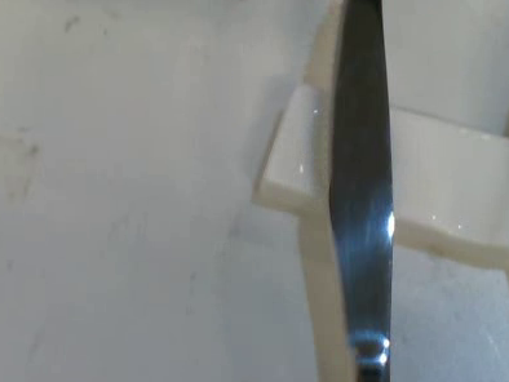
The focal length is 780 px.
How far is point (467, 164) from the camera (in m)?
0.21
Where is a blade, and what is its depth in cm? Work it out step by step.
Location: (362, 147)
Edge pixels: (331, 217), (393, 214)
Size in pixels = √((393 − 331)² + (217 − 214)²) = 62 px
Actual size ≈ 1.5 cm
Distance from the camera = focal length × actual size ÷ size in pixels = 780 × 1.5 ÷ 62 = 18.9 cm
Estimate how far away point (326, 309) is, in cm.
22.4
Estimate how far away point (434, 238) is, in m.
0.21
